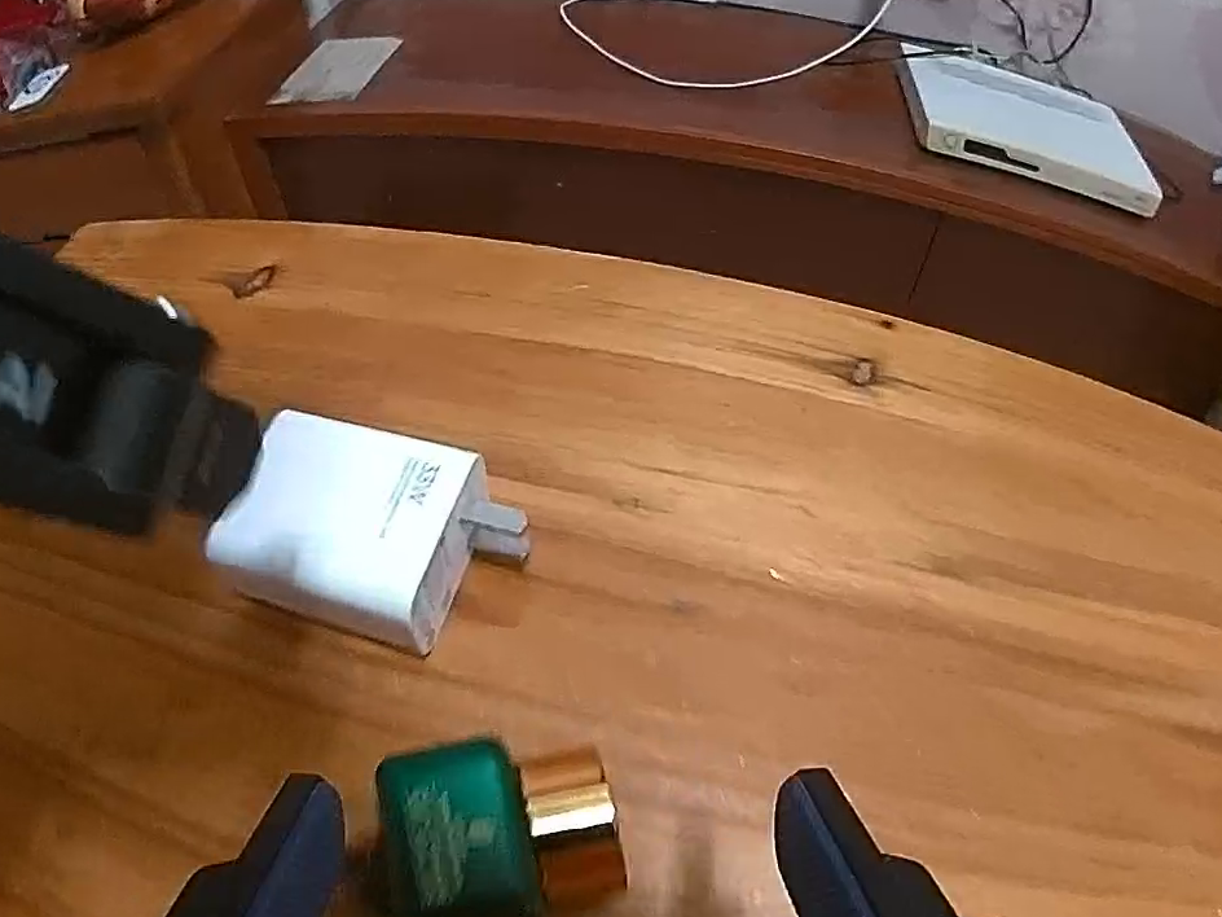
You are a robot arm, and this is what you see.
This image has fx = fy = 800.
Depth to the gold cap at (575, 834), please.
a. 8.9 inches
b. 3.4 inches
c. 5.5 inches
c.
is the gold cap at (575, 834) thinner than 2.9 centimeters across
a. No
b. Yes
b.
